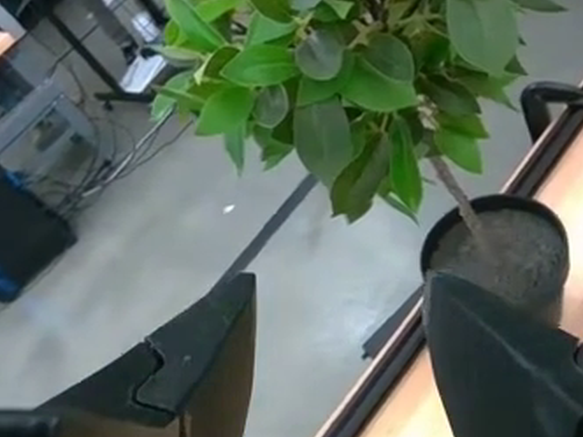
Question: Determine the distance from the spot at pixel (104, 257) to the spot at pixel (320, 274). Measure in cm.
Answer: 141.0 cm.

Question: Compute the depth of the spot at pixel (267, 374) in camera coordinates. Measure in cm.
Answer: 205.8 cm.

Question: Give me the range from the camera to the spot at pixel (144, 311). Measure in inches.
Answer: 103.5 in.

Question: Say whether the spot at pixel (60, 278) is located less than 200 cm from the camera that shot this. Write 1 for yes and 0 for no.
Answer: 0

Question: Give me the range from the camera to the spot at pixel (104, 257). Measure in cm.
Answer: 308.1 cm.

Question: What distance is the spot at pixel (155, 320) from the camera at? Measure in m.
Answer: 2.560 m.

